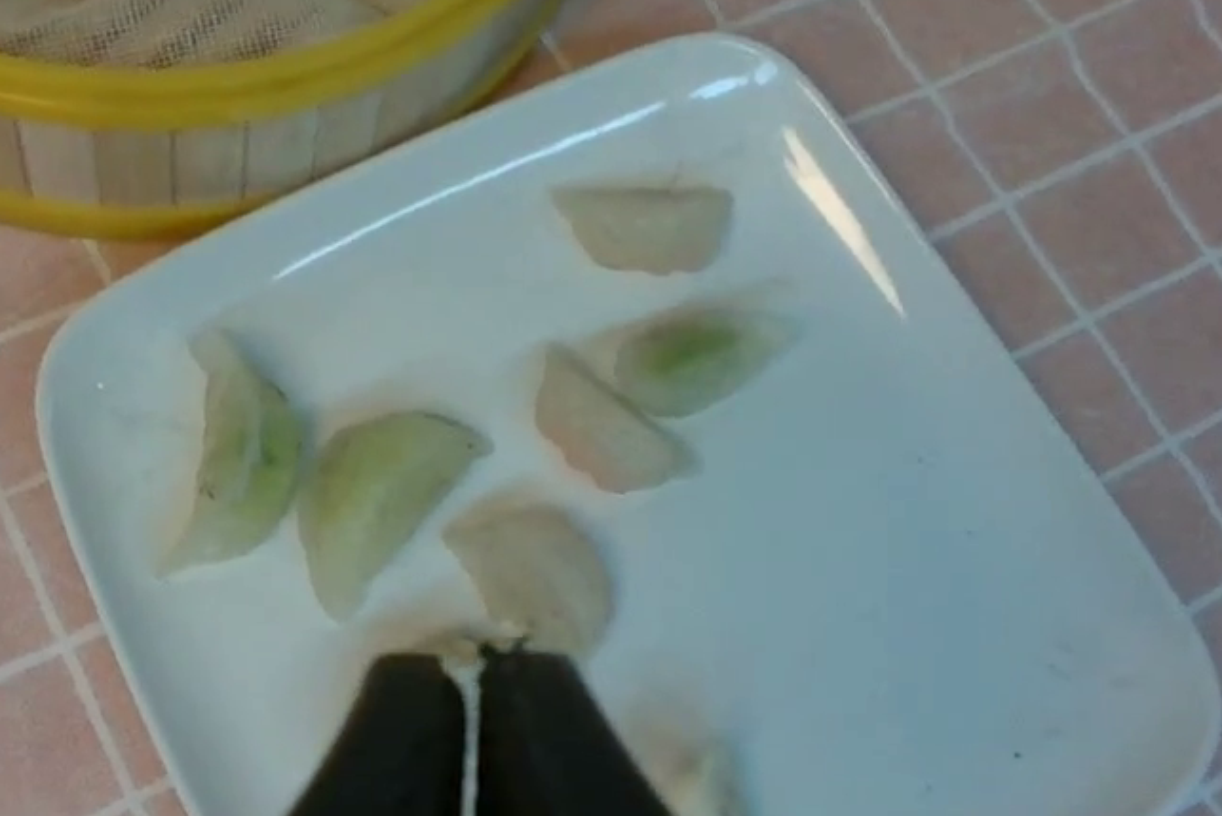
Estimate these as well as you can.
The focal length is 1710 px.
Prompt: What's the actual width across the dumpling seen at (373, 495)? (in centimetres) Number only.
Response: 3.0

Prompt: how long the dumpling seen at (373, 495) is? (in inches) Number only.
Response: 1.9

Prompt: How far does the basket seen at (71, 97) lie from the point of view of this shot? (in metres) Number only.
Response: 0.383

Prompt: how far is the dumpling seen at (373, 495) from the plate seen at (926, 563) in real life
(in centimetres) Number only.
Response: 14.5

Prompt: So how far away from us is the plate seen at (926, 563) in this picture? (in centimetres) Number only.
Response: 43.9

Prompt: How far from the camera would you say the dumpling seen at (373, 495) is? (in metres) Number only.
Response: 0.409

